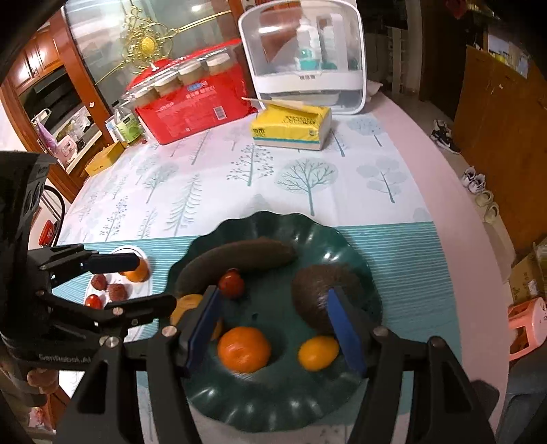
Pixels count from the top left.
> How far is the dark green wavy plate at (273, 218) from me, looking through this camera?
24.7 centimeters
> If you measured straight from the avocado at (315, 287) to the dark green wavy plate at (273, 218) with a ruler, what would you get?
10.8 centimeters
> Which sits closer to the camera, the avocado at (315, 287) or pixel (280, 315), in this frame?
the avocado at (315, 287)
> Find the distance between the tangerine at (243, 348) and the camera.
15.6 centimeters
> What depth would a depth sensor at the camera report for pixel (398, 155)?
30.3 centimeters
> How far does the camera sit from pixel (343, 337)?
8.6 centimeters
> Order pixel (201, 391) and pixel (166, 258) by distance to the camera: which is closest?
pixel (201, 391)
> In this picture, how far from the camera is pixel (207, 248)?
24.6 centimeters
